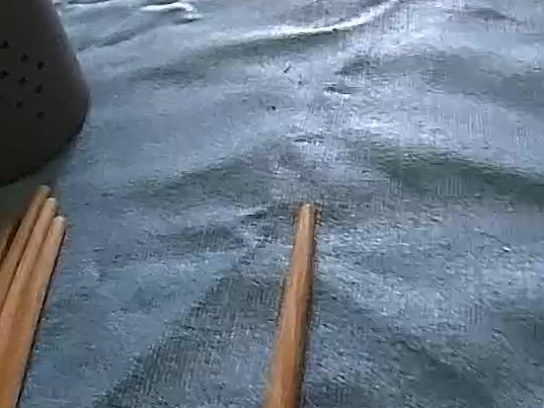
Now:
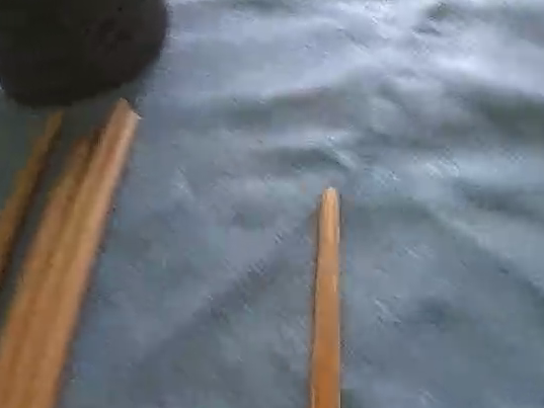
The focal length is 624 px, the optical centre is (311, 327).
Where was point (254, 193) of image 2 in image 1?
[157, 276]
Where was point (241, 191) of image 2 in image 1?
[143, 274]
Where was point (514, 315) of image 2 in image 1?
[413, 389]
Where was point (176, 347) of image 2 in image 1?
out of view
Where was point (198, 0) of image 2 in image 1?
[118, 74]
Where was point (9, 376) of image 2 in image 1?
out of view
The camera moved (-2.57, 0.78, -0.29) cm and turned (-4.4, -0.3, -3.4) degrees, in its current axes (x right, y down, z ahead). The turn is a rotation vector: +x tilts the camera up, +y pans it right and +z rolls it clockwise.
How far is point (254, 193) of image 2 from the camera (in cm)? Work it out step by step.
Match in image 1: (157, 276)
Lens distortion: small
Corrected for the turn = (157, 276) rotated by (4.4, 0.3, 3.4) degrees = (164, 218)
Parallax in x = 164 - 254 = -90 px
Pixels from centre = 164 - 311 = -147 px
Depth = (focal length * move right - pixels from centre * move ahead) / parallax = (624 * (-2.57) - (-147) * (-0.29)) / (-90) = (-1603.68 - 42.63) / (-90) = -1646.31 / (-90) = 18.3 cm
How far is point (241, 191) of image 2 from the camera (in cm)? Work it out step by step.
Match in image 1: (143, 274)
Lens distortion: small
Corrected for the turn = (143, 274) rotated by (4.4, 0.3, 3.4) degrees = (150, 216)
Parallax in x = 150 - 241 = -91 px
Pixels from centre = 150 - 311 = -161 px
Depth = (focal length * move right - pixels from centre * move ahead) / parallax = (624 * (-2.57) - (-161) * (-0.29)) / (-91) = (-1603.68 - 46.69) / (-91) = -1650.37 / (-91) = 18.1 cm
